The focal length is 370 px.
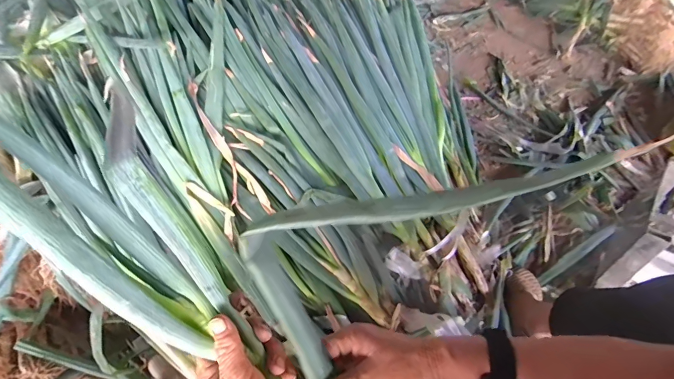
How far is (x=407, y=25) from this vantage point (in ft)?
3.55

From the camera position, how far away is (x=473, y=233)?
1076 millimetres

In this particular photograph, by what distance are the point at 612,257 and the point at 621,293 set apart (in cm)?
48.7

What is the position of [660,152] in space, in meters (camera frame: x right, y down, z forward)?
(1.234, -0.140, 1.443)

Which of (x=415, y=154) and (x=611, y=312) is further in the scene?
(x=415, y=154)

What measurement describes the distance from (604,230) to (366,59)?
87.6 centimetres

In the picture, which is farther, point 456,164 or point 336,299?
point 456,164

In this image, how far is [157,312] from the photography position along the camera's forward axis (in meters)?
0.28

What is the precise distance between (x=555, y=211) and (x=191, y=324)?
4.047ft

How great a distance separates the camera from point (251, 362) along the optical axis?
30.3 cm

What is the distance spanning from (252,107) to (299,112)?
0.12m

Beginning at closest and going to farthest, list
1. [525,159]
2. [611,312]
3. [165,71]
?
[611,312] < [165,71] < [525,159]

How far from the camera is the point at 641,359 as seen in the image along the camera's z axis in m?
0.30

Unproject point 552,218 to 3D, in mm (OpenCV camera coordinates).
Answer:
(697, 94, 1209)

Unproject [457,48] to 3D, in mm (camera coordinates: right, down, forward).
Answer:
(721, -848, 2273)

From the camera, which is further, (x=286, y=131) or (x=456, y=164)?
(x=456, y=164)

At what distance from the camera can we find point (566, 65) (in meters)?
2.24

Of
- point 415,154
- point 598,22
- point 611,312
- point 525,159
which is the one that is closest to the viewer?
point 611,312

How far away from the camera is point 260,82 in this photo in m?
0.89

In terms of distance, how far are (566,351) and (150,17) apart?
3.176 ft

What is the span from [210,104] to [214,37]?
6.12 inches

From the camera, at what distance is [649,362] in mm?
295

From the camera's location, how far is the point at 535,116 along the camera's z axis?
5.738 feet
